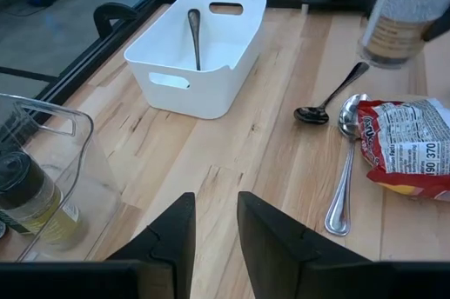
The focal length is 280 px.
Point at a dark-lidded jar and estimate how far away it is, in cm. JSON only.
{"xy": [19, 188], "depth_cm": 21.5}
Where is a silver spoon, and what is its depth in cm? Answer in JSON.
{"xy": [193, 12], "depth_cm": 45.6}
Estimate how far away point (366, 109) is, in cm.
30.9
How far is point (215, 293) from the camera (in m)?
0.243
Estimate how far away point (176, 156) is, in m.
0.347
